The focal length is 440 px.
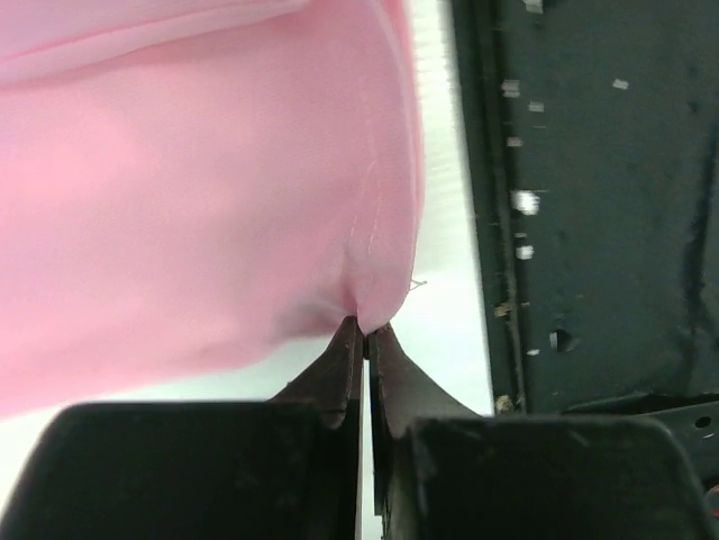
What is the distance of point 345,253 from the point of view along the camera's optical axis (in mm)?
149

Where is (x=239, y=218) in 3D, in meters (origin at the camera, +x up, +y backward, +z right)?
(0.017, -0.145, -0.041)

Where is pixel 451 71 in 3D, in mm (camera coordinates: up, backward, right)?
(58, -128, 25)

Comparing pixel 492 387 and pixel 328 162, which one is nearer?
pixel 328 162

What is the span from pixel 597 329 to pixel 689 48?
3.73 inches

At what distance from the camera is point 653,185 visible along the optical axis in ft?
0.460

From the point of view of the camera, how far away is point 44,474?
1.23 inches

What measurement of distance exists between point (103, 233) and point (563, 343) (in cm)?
17.0

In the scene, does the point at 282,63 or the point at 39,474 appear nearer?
the point at 39,474

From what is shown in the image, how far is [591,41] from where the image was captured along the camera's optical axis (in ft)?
0.402

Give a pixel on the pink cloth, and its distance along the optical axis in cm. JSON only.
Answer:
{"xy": [225, 180], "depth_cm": 13.9}

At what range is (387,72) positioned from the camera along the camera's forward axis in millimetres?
127

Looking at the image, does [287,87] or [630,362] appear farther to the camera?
[630,362]

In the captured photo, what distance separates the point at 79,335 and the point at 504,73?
0.558ft

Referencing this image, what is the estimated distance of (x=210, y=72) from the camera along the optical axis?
127 millimetres

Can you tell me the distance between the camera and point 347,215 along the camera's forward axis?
0.145 metres

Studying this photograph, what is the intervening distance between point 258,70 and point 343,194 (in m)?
0.044

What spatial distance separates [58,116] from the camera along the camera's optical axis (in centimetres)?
13.0
